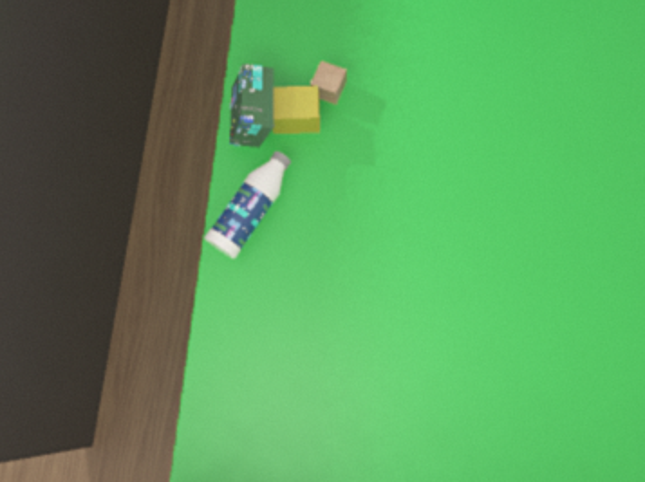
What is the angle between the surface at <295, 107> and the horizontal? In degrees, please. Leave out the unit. 0
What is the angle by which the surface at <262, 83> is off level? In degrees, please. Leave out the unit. 21
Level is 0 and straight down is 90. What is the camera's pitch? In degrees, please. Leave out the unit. 76
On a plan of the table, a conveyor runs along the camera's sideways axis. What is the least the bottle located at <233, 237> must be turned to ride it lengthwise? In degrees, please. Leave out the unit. 57
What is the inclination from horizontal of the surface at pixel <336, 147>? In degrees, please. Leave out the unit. 0
